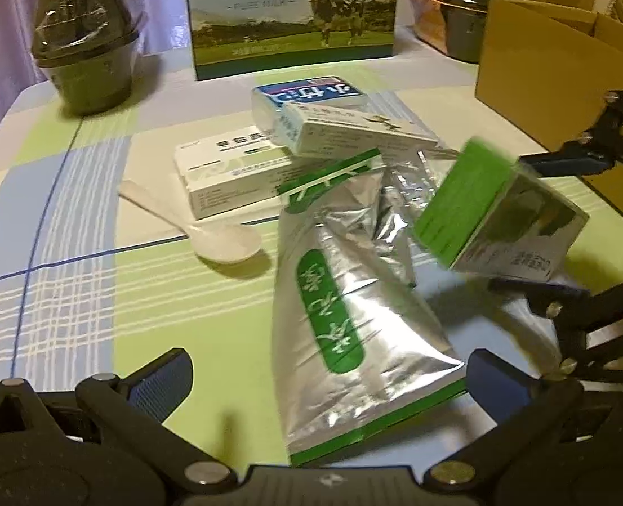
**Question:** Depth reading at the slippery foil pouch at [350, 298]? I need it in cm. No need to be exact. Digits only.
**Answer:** 19

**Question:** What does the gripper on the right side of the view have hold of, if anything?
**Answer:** It appears to be holding a small green and white box.

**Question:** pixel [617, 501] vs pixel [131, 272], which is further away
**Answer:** pixel [131, 272]

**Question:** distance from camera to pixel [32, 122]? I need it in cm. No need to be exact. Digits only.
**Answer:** 43

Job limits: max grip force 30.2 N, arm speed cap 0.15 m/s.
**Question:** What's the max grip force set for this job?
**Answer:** The max grip force is 30.2 N.

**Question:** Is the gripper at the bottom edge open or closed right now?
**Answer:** Open.

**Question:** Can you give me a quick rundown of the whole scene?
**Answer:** A table with a plaid cloth in blue, green and white holds a silver packet with green trim, a pale spoon and several small boxes. A second black gripper on the right has a green and white box, and the near gripper's fingers are at the bottom edge. Behind them are a dark cup-like container on the left, a large printed box in the middle and a brown cardboard box on the right.

